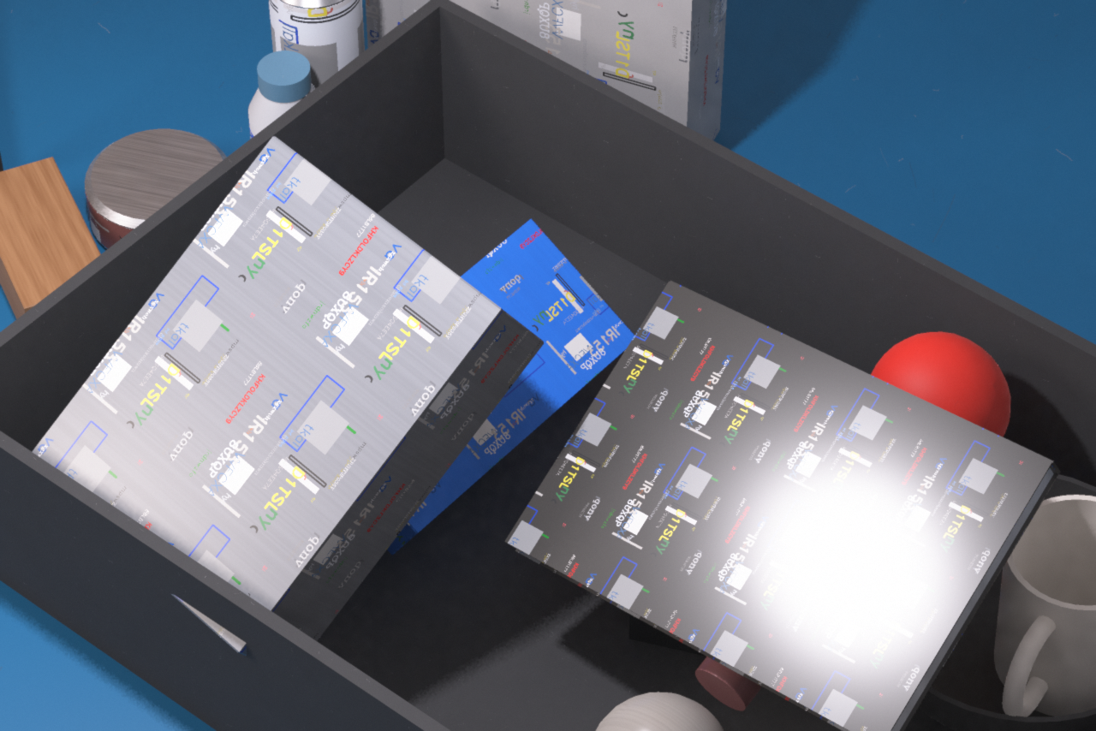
Q1. what depth is the book seen at (783, 512) at
A1. 150 cm

Q2. Determine the distance from the surface at (352, 479) to the box seen at (290, 393).
A2. 6 cm

Q3. From the camera's point of view, is the box seen at (290, 393) more than 80 cm away? Reply YES or NO.
A3. YES

Q4. Say the depth of the block seen at (39, 234).
A4. 176 cm

Q5. Depth check: is the surface at (352, 479) in front of the surface at (472, 262) from the camera's point of view? Reply YES or NO.
A5. YES

